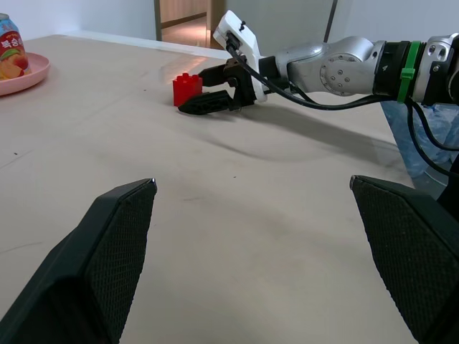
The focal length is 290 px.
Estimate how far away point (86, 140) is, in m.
0.310
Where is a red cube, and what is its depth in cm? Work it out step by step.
Location: (185, 87)
Endpoints: (173, 89), (201, 89)
Size in the image = 201 − 173 = 28 px
True size ≈ 3.9 cm
Distance from the camera = focal length × true size ÷ size in the image = 290 × 3.9 ÷ 28 = 40.4 cm
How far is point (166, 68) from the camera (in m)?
0.551
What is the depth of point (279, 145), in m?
0.331
